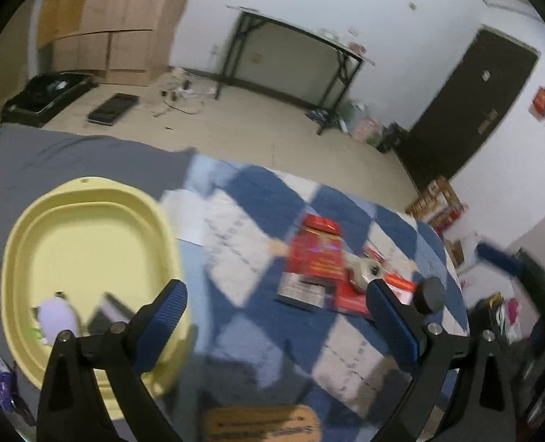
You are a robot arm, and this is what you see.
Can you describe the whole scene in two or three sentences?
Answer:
A black gripper reaches over a bed or similar surface with a blue-and-white checked cloth on it. A cluster of small items, several of them red, lies on the cloth, and a yellow-green bowl holding a few objects sits to the left. Behind it are a pale floor, a dark-framed stand and some boxes.
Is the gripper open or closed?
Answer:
The gripper is open, with its two black fingers spread apart.
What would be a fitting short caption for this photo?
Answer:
A black gripper hovers over a checked cloth with small red items and a yellow-green bowl.
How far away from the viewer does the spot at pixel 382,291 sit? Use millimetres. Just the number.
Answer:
91
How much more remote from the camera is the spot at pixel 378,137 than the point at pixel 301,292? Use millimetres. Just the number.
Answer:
1587
